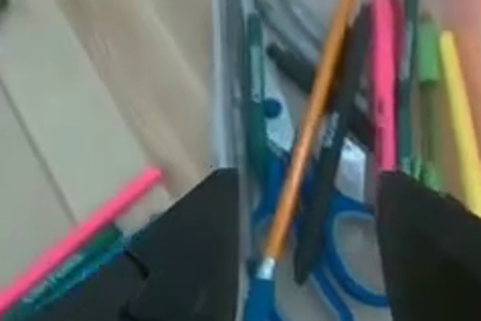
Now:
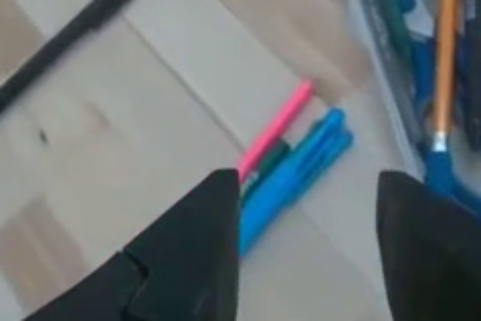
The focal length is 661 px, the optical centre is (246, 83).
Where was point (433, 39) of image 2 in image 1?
[289, 154]
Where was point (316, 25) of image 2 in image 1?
[180, 106]
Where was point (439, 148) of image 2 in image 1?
[266, 274]
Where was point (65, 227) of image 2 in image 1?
out of view
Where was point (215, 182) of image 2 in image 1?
on the gripper
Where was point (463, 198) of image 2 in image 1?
out of view
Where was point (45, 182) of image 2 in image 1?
out of view
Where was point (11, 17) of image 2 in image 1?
out of view
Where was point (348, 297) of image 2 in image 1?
out of view
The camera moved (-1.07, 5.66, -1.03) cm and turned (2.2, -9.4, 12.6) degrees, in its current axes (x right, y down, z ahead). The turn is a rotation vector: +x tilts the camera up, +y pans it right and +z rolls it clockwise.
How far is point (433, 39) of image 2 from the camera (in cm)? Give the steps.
Same point in image 1: (289, 154)
Lens distortion: small
With the camera's turn undone = (289, 154) rotated by (-2.2, 9.4, -12.6) degrees = (418, 158)
Shift in y = 158 - 39 = 119 px
Pixels from centre = 158 - 83 = 75 px
Depth = (focal length * move down - pixels from centre * move ahead) / shift = (661 * 5.66 - 75 * (-1.03)) / 119 = (3741.26 - (-77.25)) / 119 = 3818.51 / 119 = 32.1 cm
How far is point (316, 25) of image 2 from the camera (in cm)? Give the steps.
Same point in image 1: (180, 106)
Lens distortion: small
With the camera's turn undone = (180, 106) rotated by (-2.2, 9.4, -12.6) degrees = (297, 133)
Shift in y = 133 - 25 = 108 px
Pixels from centre = 133 - 83 = 50 px
Depth = (focal length * move down - pixels from centre * move ahead) / shift = (661 * 5.66 - 50 * (-1.03)) / 108 = (3741.26 - (-51.5)) / 108 = 3792.76 / 108 = 35.1 cm
